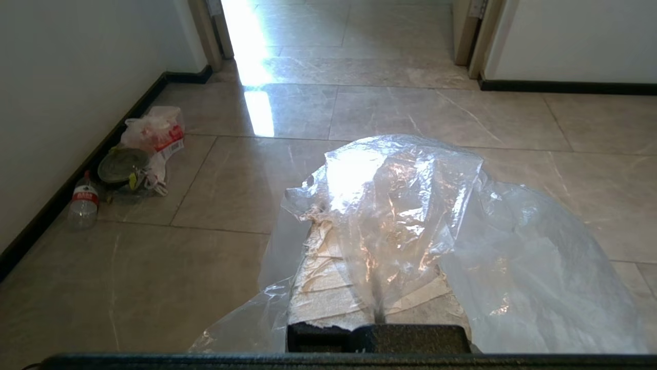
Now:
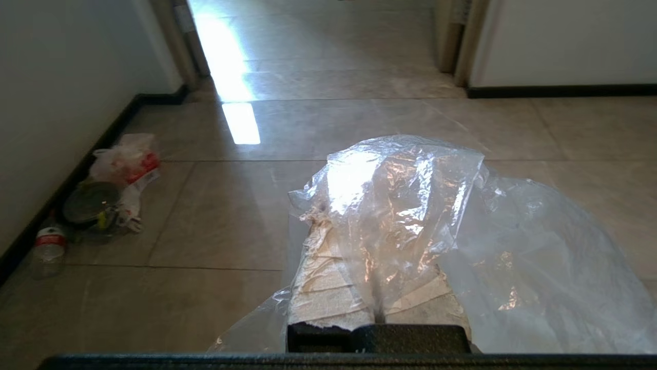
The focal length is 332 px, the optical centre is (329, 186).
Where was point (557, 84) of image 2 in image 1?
[569, 80]
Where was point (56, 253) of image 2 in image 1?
[90, 209]
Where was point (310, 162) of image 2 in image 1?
[325, 141]
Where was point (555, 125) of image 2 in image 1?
[564, 119]
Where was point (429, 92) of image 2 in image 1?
[443, 83]
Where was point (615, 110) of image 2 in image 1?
[625, 108]
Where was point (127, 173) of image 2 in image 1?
[155, 142]
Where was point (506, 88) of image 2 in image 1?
[519, 82]
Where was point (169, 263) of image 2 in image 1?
[192, 224]
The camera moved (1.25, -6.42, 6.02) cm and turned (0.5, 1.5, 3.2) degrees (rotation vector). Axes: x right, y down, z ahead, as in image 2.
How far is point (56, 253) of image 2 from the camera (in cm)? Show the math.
Match in image 1: (90, 209)
Lens distortion: small
With the camera's turn undone = (90, 209) rotated by (-0.5, -1.5, -3.2) degrees = (78, 226)
Parallax in y = 226 - 253 = -27 px
Pixels from centre = 226 - 186 = 40 px
Depth = (focal length * move down - pixels from centre * move ahead) / parallax = (332 * (-6.42) - 40 * 6.02) / (-27) = (-2131.44 - 240.8) / (-27) = -2372.24 / (-27) = 87.9 cm
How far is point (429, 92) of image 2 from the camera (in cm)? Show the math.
Match in image 1: (443, 83)
Lens distortion: small
With the camera's turn undone = (443, 83) rotated by (-0.5, -1.5, -3.2) degrees = (427, 81)
Parallax in y = 81 - 92 = -11 px
Pixels from centre = 81 - 186 = -105 px
Depth = (focal length * move down - pixels from centre * move ahead) / parallax = (332 * (-6.42) - (-105) * 6.02) / (-11) = (-2131.44 - (-632.1)) / (-11) = -1499.34 / (-11) = 136.3 cm
